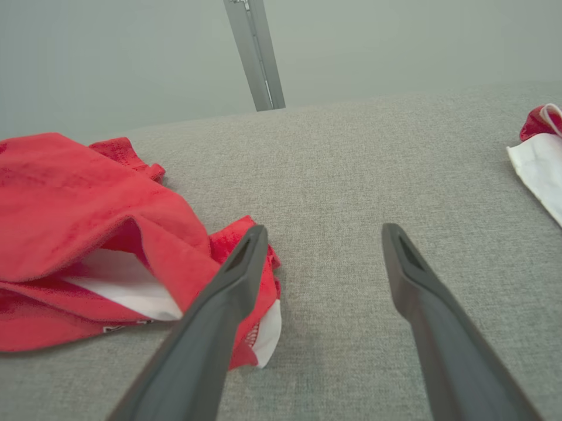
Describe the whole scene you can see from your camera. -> A crumpled red and white piece of fabric lies on the left of a grey, finely textured surface, and a smaller bit of red and white fabric shows at the right edge. Two dark gripper fingers reach in from the bottom, with an open gap between them. Behind the surface is a plain pale background with a grey metallic-looking strip near the top.
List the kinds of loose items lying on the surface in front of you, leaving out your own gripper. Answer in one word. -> Fabric
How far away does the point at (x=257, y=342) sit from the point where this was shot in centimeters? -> 13.6
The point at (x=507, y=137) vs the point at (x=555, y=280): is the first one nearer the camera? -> No.
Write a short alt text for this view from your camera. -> Gripper near crumpled red and white fabric
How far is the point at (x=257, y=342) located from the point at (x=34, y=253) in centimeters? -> 13.4
